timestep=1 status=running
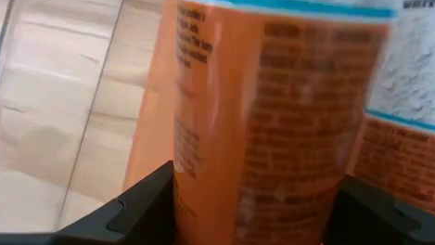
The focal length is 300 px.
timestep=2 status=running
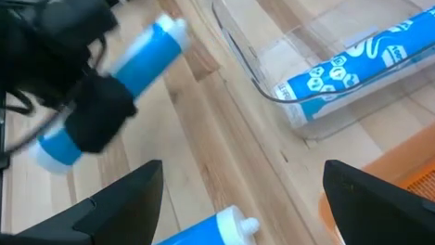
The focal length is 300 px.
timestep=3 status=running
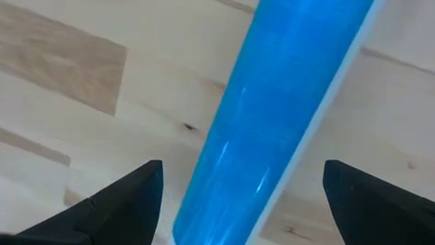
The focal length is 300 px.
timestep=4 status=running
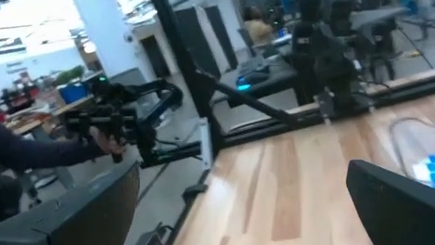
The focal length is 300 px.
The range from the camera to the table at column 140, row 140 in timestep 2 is 0.41 m.
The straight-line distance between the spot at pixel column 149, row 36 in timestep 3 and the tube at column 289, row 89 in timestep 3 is 0.09 m.
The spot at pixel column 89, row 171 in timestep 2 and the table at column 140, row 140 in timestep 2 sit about 0.09 m from each other.
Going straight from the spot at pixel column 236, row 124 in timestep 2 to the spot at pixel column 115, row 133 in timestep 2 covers 0.15 m.
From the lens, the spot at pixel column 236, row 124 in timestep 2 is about 0.36 m away.
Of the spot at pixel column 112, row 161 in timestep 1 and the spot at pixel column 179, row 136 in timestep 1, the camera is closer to the spot at pixel column 179, row 136 in timestep 1.
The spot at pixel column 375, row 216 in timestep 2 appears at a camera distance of 0.08 m.
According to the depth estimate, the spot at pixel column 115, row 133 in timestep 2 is 0.26 m from the camera.
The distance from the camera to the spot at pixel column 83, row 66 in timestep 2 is 0.28 m.
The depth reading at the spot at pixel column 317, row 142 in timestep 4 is 0.70 m.
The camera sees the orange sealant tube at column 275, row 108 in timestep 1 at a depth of 0.06 m.
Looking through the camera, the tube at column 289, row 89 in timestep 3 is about 0.12 m away.
